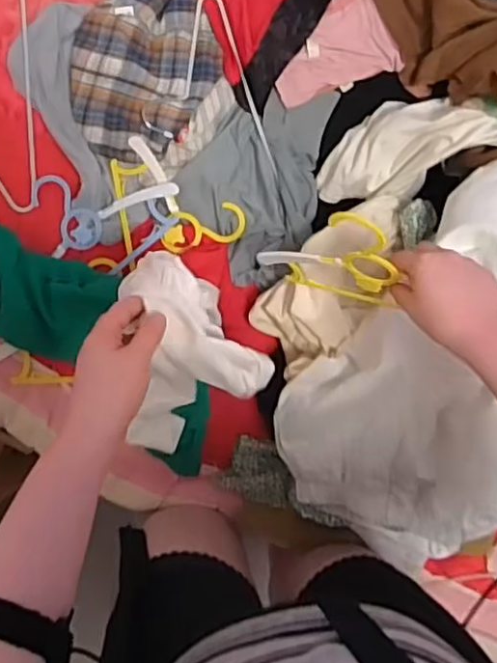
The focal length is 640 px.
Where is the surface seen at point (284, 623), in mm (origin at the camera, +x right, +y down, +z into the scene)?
(26, 209, 513)

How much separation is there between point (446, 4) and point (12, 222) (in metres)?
0.64

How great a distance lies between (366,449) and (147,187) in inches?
17.22

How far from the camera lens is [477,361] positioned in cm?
51.3

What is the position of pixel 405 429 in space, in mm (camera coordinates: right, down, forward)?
(173, 104, 735)

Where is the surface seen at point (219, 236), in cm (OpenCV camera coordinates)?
(-4.0, -13.2, 86.7)

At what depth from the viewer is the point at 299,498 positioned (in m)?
0.83

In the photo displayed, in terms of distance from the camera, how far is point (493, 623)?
1003 mm

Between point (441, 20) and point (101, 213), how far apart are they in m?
0.52

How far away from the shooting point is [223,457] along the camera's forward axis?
2.985ft

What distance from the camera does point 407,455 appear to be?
0.74 metres

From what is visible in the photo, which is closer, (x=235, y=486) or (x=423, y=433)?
(x=423, y=433)

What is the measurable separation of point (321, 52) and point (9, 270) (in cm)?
49.2

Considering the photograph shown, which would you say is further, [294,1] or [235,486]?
[235,486]

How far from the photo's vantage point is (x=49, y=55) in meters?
0.81

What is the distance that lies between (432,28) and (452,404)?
0.48 metres

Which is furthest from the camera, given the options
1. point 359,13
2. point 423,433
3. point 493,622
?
point 493,622

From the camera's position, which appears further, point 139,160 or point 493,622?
point 493,622

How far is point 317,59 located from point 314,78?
0.086 feet

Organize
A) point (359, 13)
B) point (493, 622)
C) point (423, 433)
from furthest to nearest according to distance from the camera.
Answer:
point (493, 622), point (359, 13), point (423, 433)

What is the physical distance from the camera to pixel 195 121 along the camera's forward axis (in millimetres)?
811

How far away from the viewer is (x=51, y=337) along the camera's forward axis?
801 millimetres

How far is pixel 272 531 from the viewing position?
0.88 meters
